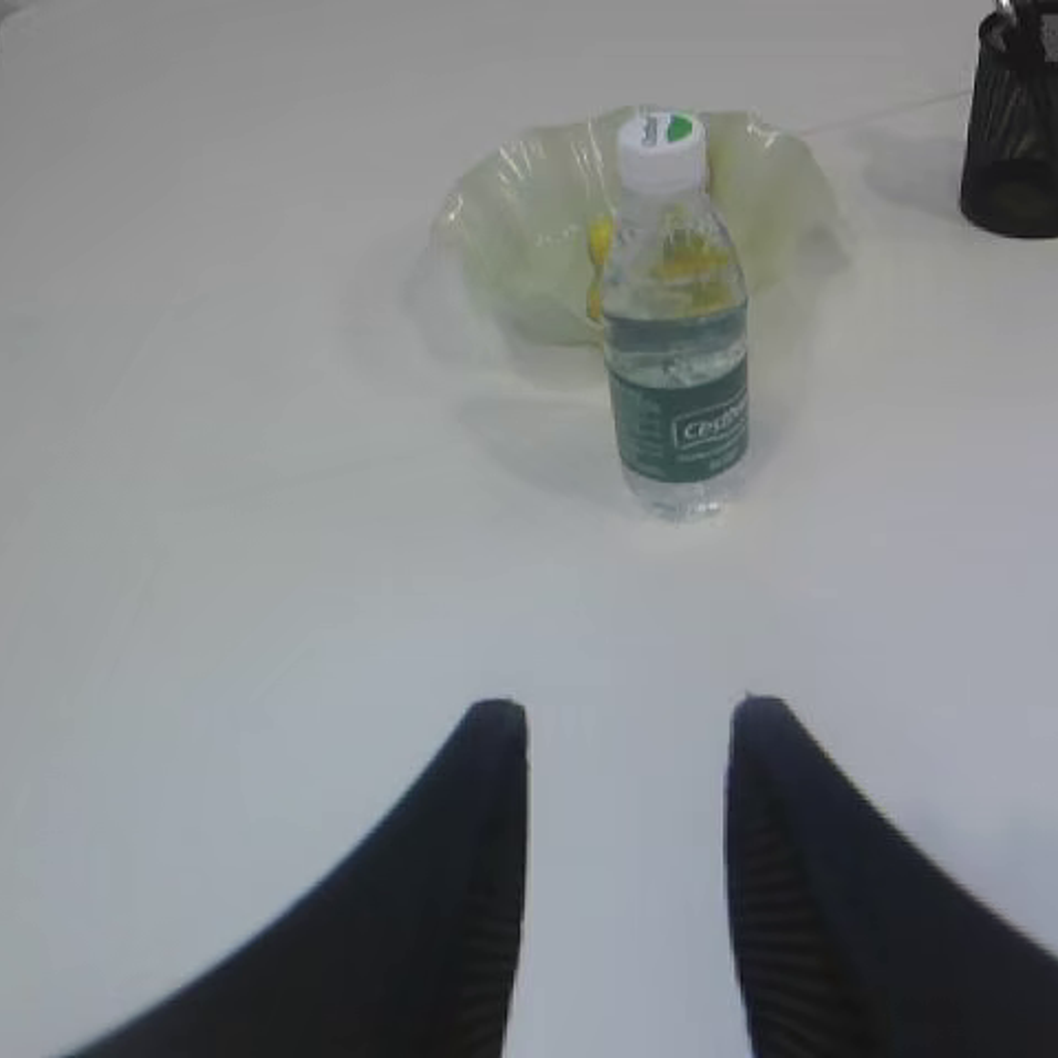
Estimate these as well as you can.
Operator: Planning a pinch grasp: is the bottle at (675, 287) narrower than the 0.02m finger gap?
Robot: nope
